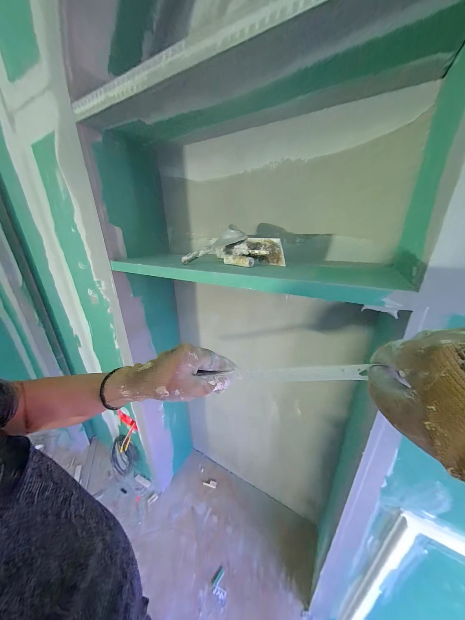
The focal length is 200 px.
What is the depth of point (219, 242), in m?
0.626
